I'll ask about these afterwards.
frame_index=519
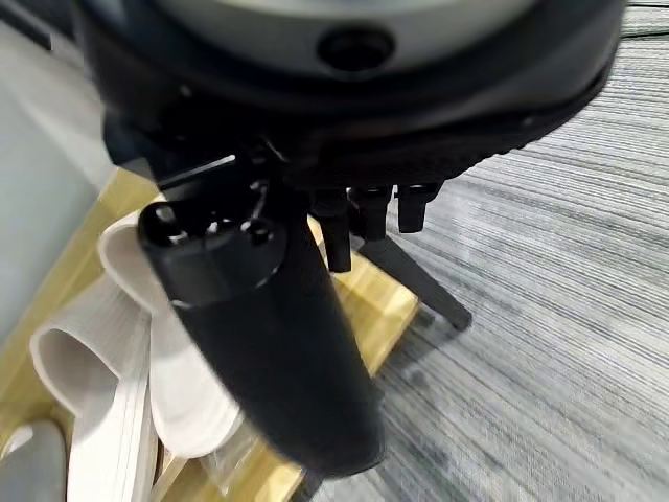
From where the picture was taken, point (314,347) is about 3.1 inches away.
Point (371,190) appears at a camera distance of 4.5 inches.
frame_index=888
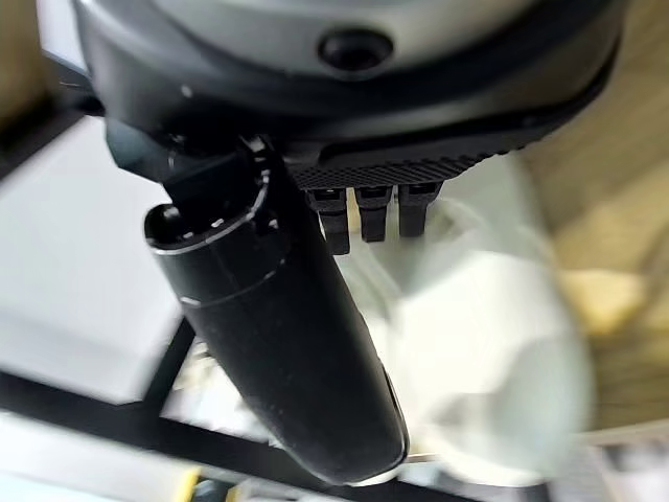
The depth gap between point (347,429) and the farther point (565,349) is 2.0 inches.
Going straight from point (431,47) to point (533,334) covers 5.4 inches.
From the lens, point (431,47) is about 1.6 inches away.
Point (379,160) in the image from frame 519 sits 2.4 inches from the camera.
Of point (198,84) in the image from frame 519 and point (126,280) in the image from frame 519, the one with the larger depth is point (126,280) in the image from frame 519.
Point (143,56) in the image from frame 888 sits 1.7 inches from the camera.
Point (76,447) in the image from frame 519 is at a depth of 9.6 inches.
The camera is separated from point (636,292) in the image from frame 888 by 4.6 inches.
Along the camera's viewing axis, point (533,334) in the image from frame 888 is 5.4 inches out.
